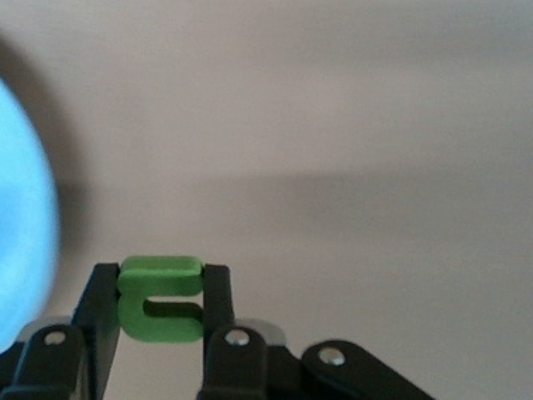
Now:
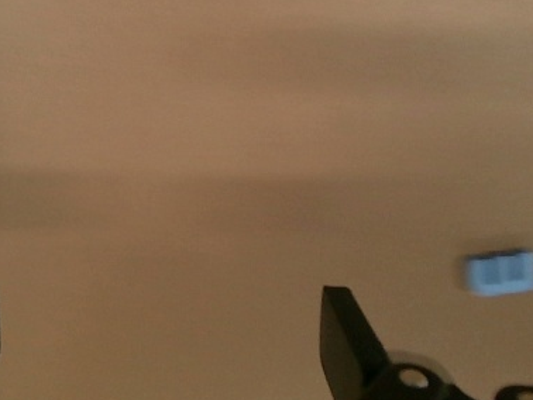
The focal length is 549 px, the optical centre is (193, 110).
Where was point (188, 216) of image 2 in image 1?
[368, 220]
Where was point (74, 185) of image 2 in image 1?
[237, 191]
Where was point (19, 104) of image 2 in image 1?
[173, 105]
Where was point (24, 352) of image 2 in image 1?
[189, 376]
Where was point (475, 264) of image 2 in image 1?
out of view
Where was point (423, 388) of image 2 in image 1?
on the gripper
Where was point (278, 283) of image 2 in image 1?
[477, 293]
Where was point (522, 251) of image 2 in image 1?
out of view
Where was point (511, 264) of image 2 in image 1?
out of view
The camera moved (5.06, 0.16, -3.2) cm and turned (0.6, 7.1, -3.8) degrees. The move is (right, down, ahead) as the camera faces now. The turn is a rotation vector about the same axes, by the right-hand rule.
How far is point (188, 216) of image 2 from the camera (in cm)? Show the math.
Match in image 1: (368, 220)
Lens distortion: small
Without the rotation = (368, 220) rotated by (-0.6, -7.1, 3.8) degrees = (288, 231)
Shift in x = 288 − 188 = 100 px
Pixels from centre = 288 − 193 = 95 px
Depth = (focal length × move right − pixels from centre × move ahead) / shift = (549 × 5.06 − 95 × (-3.2)) / 100 = (2777.94 − (-304)) / 100 = 3081.94 / 100 = 30.8 cm
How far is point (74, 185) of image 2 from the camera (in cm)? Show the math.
Match in image 1: (237, 191)
Lens distortion: small
Without the rotation = (237, 191) rotated by (-0.6, -7.1, 3.8) degrees = (163, 197)
Shift in x = 163 − 74 = 89 px
Pixels from centre = 163 − 193 = -30 px
Depth = (focal length × move right − pixels from centre × move ahead) / shift = (549 × 5.06 − (-30) × (-3.2)) / 89 = (2777.94 − 96) / 89 = 2681.94 / 89 = 30.1 cm
